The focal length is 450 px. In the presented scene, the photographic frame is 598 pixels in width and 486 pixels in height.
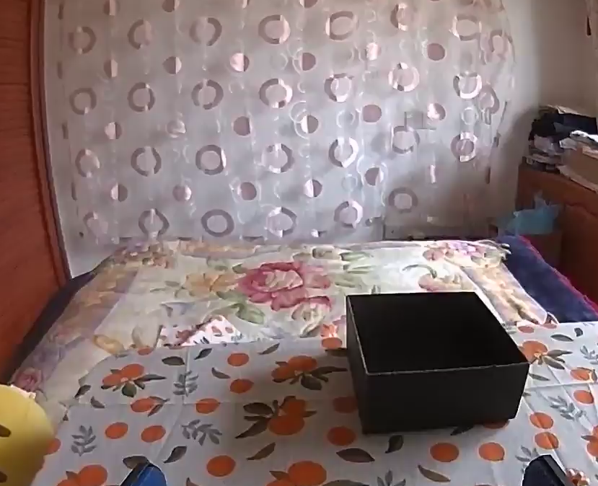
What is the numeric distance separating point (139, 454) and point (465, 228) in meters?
2.226

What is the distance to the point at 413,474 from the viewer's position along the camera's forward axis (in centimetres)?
26.4

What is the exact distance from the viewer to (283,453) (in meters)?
0.294

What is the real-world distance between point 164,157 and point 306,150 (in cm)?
69.1

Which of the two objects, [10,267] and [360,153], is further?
[360,153]

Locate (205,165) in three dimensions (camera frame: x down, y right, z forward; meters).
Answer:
(-0.391, -0.456, 2.139)

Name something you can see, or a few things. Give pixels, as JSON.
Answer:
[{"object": "empty black box", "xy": [433, 360]}]

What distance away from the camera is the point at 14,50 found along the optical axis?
3.129 feet

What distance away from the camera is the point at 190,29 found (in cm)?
193.2

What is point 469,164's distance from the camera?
2171 millimetres

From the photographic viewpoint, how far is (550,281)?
1.199 m

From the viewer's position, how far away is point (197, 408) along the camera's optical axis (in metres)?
0.347

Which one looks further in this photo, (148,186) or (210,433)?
(148,186)

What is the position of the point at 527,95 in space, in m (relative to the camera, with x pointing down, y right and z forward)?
(-0.860, 1.186, 2.092)

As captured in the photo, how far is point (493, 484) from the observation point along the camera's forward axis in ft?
0.809

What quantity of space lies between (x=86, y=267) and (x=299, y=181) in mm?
1213

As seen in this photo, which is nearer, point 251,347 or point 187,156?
point 251,347

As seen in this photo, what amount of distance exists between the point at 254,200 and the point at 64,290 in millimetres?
1156
